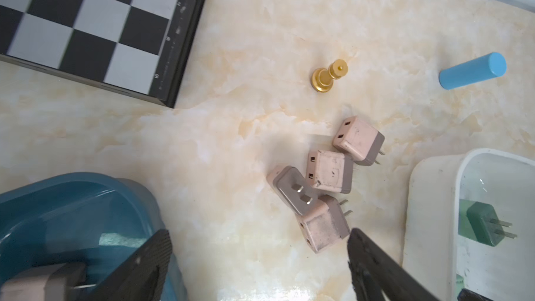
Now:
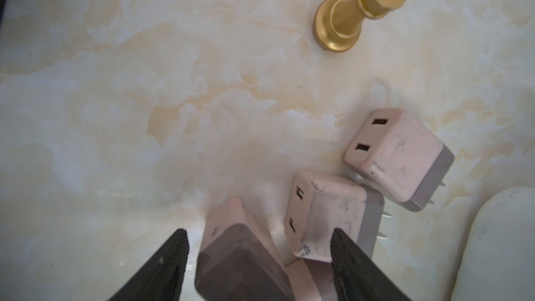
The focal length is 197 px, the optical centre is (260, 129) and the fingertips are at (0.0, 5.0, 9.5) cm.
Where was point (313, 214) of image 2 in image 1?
[320, 164]
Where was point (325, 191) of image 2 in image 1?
[324, 154]
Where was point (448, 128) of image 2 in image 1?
[386, 127]
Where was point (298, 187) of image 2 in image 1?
[311, 157]
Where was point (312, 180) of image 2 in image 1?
[318, 149]
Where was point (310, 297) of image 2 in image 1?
[323, 207]
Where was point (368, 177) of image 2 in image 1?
[344, 149]
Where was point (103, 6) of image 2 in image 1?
[219, 78]
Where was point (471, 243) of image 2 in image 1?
[410, 190]
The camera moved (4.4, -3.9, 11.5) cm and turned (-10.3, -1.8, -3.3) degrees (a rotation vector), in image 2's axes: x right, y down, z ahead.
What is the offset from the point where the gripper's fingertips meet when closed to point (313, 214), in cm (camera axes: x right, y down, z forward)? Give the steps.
Same point in image 1: (320, 164)
Lens distortion: small
Without the rotation = (320, 164) rotated by (10.3, 1.8, 3.3) degrees = (325, 132)
Shift in y = 132 − 214 = -82 px
Pixels from centre = 132 − 129 = 3 px
Depth = (focal length × move down − pixels from centre × move ahead) ÷ shift = (197 × (-3.9) − 3 × 11.5) ÷ (-82) = (-768.3 − 34.5) ÷ (-82) = -802.8 ÷ (-82) = 9.8 cm
Right of the camera ≈ 2.6 cm
Down from the camera ≈ 3.9 cm
Offset = (right, down, depth) − fingertips = (2.6, 3.9, 9.8) − (0.0, 5.0, 9.5) = (2.6, -1.1, 0.3) cm
Between the fingers? maybe
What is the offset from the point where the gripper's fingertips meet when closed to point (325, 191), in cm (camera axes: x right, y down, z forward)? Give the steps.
Same point in image 1: (324, 154)
Lens distortion: small
Without the rotation = (324, 154) rotated by (10.3, 1.8, 3.3) degrees = (330, 122)
Shift in y = 122 − 191 = -69 px
Pixels from centre = 122 − 129 = -7 px
Depth = (focal length × move down − pixels from centre × move ahead) ÷ shift = (197 × (-3.9) − (-7) × 11.5) ÷ (-69) = (-768.3 − (-80.5)) ÷ (-69) = -687.8 ÷ (-69) = 10.0 cm
Right of the camera = (x − centre x) × depth ÷ focal length = (325 − 260) × 10.0 ÷ 197 = 3.3 cm
Down from the camera = (y − centre y) × depth ÷ focal length = (191 − 129) × 10.0 ÷ 197 = 3.1 cm
Offset = (right, down, depth) − fingertips = (3.3, 3.1, 10.0) − (0.0, 5.0, 9.5) = (3.3, -1.9, 0.5) cm
Between the fingers? maybe
